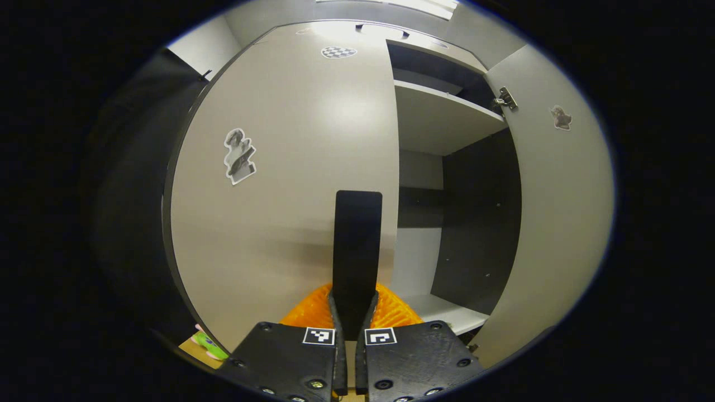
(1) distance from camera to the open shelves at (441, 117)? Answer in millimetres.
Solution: ~236 mm
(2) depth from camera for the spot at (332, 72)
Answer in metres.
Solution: ~0.144 m
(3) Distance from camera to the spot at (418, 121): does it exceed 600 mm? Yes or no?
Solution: no
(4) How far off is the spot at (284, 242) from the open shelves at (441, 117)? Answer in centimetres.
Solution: ~29.4 cm
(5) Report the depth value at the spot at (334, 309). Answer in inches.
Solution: ~3.6 in
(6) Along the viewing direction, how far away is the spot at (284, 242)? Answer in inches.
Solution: ~5.1 in
